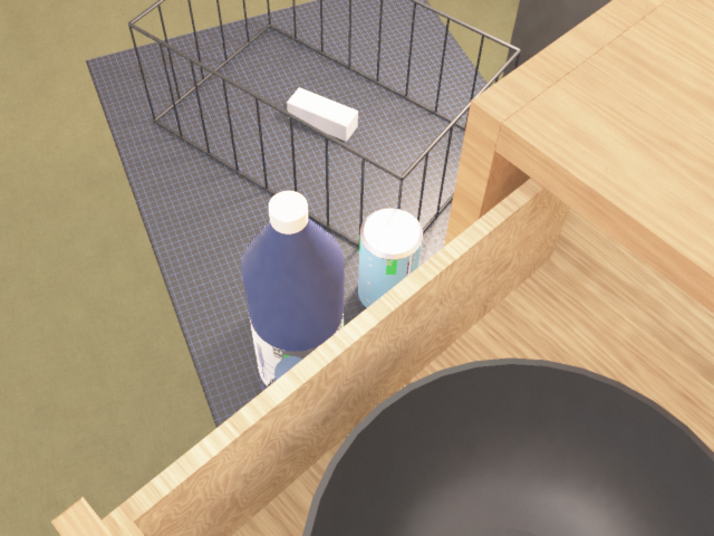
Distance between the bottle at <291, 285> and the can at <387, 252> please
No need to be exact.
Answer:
20 cm
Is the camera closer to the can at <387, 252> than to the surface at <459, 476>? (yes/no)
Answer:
No
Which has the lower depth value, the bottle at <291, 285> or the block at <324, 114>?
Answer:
The bottle
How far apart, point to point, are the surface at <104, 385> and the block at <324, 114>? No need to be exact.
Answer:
97 cm
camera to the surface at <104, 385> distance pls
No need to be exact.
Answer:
177 cm
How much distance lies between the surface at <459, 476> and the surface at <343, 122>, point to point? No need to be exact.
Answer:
75 cm
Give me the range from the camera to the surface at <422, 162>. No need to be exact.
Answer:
107 cm
